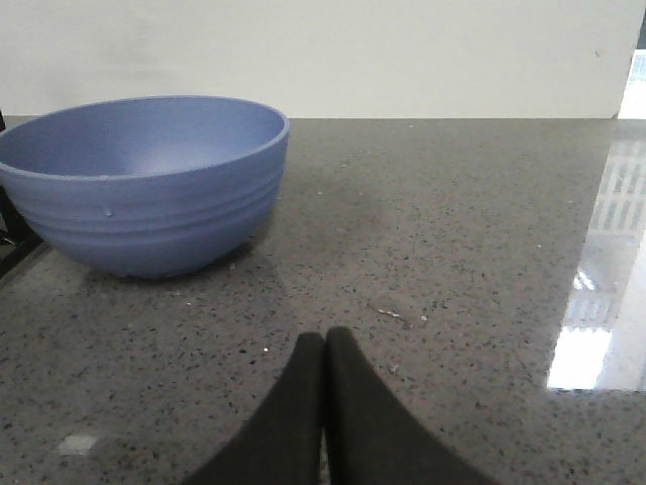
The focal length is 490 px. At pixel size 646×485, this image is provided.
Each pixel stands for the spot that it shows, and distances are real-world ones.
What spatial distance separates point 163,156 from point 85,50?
0.301 meters

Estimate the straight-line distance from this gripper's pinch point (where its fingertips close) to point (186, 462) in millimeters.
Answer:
87

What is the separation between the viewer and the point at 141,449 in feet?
0.578

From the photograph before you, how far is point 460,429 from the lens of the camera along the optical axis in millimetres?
182

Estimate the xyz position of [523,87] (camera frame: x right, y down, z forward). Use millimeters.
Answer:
(209, -154, 529)

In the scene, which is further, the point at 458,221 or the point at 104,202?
the point at 458,221

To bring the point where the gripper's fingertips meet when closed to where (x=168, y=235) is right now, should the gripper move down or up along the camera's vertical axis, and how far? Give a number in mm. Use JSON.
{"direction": "up", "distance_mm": 30}

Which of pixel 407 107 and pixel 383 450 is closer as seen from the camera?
pixel 383 450

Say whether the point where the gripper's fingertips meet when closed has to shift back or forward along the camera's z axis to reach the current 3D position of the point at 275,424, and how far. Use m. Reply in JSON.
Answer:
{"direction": "back", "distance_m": 0.042}

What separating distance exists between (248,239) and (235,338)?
0.095 metres

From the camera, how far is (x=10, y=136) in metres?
0.262

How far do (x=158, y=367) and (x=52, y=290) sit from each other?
0.093m

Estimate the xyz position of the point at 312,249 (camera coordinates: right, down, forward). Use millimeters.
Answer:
(-9, 10, 300)

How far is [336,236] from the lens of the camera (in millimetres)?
312

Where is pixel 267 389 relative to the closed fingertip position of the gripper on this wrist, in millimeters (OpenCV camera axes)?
(-24, 32, 83)

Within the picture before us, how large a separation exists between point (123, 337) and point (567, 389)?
0.193 m

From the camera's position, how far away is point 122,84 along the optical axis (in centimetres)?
55.6

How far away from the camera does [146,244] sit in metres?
0.223

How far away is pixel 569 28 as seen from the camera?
0.498 meters

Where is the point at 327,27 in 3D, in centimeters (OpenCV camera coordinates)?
(0.1, -21.1, 51.3)

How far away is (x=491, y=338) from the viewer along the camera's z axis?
22.6cm

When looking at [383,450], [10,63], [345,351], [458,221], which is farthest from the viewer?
[10,63]

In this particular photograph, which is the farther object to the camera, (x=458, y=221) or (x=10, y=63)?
(x=10, y=63)

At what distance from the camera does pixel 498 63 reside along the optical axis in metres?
0.519

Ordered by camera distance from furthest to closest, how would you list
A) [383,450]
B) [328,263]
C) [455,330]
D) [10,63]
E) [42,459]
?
[10,63] > [328,263] > [455,330] > [42,459] > [383,450]

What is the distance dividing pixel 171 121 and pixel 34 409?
19.6 cm

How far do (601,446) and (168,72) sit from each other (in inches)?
20.59
